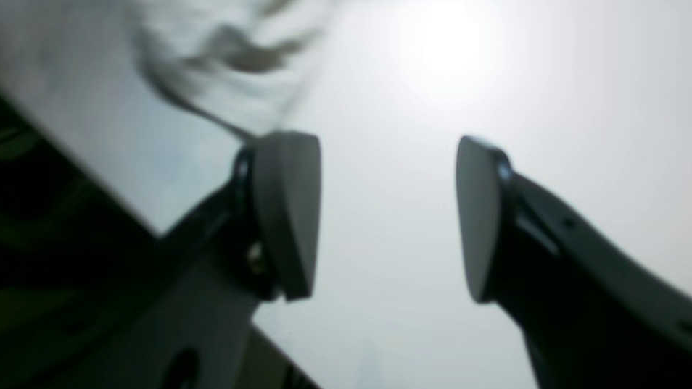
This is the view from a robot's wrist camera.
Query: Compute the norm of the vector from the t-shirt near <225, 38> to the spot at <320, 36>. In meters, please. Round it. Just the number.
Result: 0.06
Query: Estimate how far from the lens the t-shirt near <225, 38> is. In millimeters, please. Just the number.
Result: 265
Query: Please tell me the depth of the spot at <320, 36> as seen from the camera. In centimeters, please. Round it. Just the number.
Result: 25
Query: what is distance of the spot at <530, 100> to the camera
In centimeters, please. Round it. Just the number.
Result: 21
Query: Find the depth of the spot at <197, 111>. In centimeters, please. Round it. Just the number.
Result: 27
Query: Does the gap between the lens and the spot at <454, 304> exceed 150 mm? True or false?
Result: true
